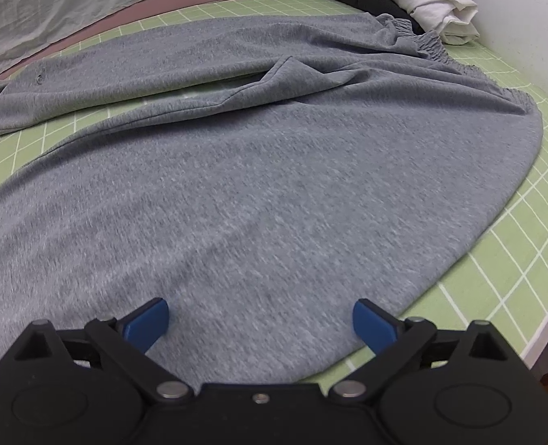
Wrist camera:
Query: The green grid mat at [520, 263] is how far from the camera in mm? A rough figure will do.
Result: It's 176 mm away.
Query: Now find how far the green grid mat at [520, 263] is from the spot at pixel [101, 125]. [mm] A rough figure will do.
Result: Straight line: 355 mm.
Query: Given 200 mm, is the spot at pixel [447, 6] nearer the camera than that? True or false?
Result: false
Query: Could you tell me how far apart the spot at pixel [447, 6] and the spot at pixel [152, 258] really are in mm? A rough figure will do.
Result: My estimate is 575 mm.
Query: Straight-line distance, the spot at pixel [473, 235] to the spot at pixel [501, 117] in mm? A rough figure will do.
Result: ~226 mm
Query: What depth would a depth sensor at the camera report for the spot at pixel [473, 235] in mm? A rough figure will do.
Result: 184 mm from the camera.
